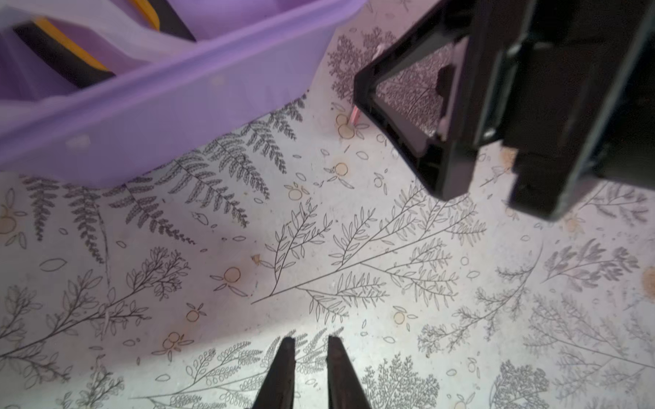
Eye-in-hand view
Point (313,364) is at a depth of 14.2cm.
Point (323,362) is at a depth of 14.3cm.
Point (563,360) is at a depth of 19.7cm.
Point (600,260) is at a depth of 22.0cm.
